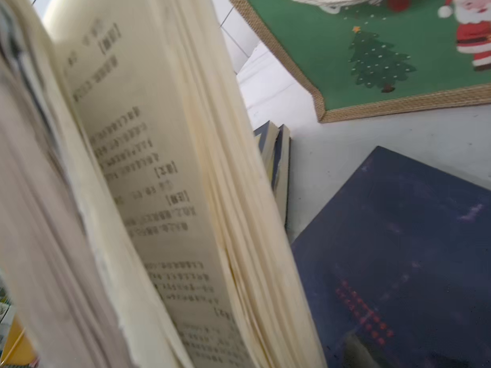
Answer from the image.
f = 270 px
> To tow the canvas bag seen at 407,51 toward the nearer side edge of the picture, do you pull it left?
no
> Suppose someone nudged the dark book seen at 462,289 farther from the gripper. In the camera's view, would it shift right or left?
right
